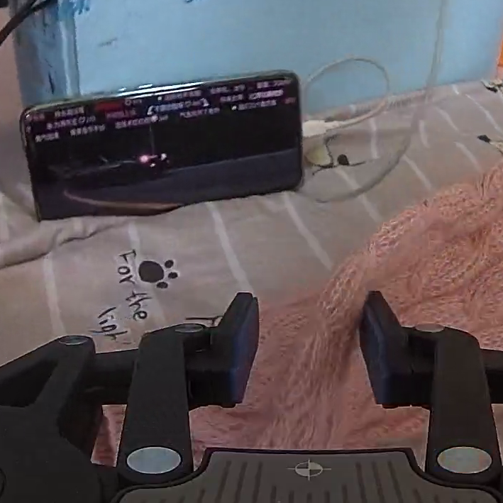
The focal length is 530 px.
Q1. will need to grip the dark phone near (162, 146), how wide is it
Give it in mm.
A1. roughly 69 millimeters

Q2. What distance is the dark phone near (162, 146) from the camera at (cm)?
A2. roughly 28 centimeters

